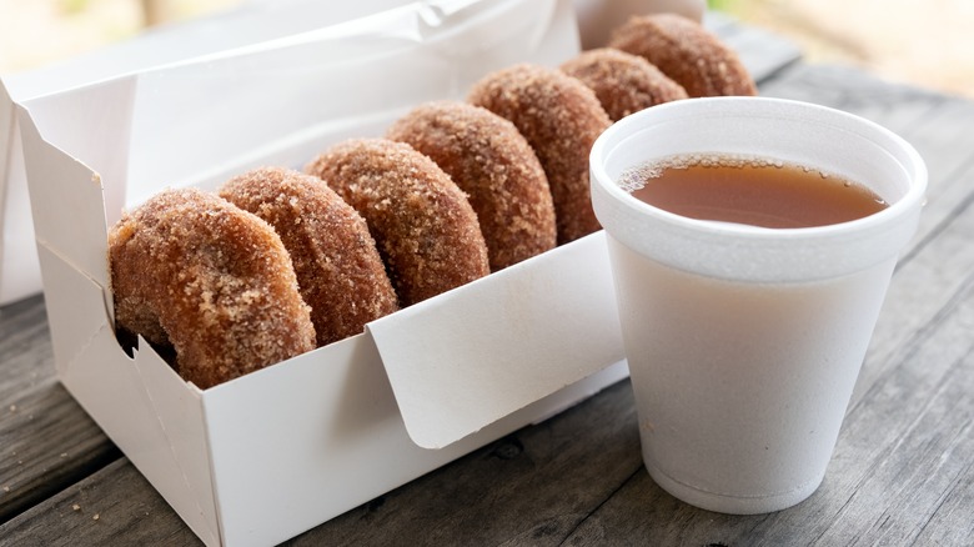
Say the depth of the styrofoam cup at column 748, row 300. Approx. 15.2in
Guess the length of the amber liquid at column 751, row 192. Approx. 2.7in
Can you estimate how long the styrofoam cup at column 748, row 300 is? Approx. 4.0in
